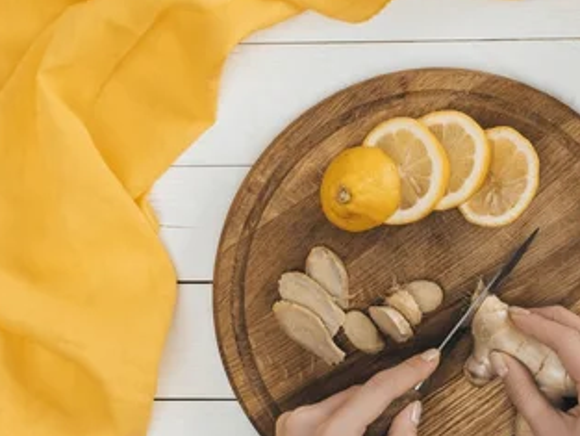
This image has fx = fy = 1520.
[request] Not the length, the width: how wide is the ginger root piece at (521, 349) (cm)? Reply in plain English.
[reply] To fit around the ginger root piece at (521, 349), the fingers should spread 4.4 centimeters.
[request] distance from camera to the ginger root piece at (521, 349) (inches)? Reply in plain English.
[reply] The range from the camera to the ginger root piece at (521, 349) is 34.8 inches.
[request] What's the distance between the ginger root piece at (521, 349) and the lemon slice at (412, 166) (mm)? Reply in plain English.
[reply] The distance from the ginger root piece at (521, 349) to the lemon slice at (412, 166) is 124 millimeters.
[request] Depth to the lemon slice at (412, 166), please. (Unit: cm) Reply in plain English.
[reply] The camera is separated from the lemon slice at (412, 166) by 88.1 centimeters.
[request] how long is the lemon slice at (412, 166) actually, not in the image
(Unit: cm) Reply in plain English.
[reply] Based on the photo, the length of the lemon slice at (412, 166) is estimated at 5.8 centimeters.
